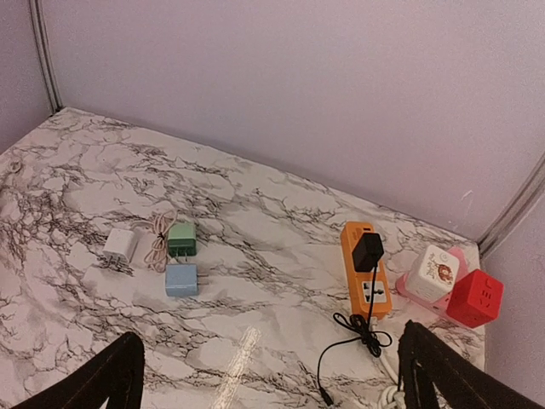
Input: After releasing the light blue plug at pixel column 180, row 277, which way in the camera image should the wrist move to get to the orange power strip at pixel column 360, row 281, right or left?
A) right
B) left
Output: A)
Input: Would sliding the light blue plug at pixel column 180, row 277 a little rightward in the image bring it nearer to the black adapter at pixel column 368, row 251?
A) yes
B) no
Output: A)
